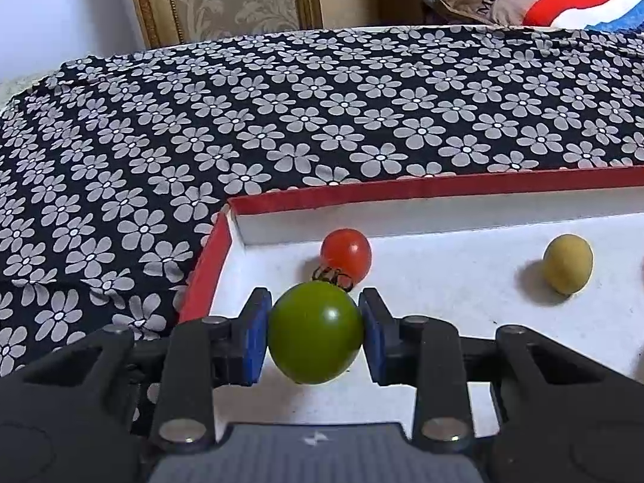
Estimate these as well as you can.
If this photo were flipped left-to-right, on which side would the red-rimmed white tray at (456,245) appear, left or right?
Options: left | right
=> left
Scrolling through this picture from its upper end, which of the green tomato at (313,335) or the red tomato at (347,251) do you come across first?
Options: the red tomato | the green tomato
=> the red tomato
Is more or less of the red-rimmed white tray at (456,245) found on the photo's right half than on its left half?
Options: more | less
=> more
